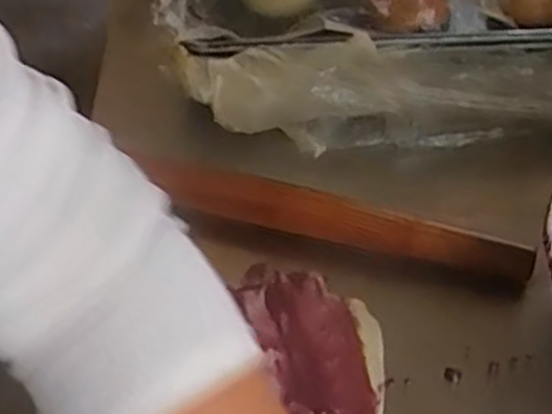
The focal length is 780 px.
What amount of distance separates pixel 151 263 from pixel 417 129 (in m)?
0.359

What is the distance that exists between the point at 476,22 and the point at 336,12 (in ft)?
0.434

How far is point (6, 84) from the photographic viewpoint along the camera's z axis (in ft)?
0.879

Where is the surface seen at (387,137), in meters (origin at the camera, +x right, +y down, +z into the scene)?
(0.089, -0.056, 0.622)

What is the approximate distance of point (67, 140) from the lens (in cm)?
29.3

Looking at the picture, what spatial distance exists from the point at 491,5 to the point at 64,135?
0.456 m

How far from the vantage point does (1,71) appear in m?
0.267

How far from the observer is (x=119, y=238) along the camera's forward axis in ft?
0.974

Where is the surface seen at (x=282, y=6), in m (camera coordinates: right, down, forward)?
(0.006, -0.191, 0.741)

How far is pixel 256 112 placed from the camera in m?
0.602

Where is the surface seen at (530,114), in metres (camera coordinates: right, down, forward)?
(0.204, -0.074, 0.610)

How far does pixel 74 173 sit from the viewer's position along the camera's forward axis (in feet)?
0.962

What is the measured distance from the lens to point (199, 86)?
1.984 ft

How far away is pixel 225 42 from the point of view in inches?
24.88

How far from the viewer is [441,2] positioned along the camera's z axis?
665 mm
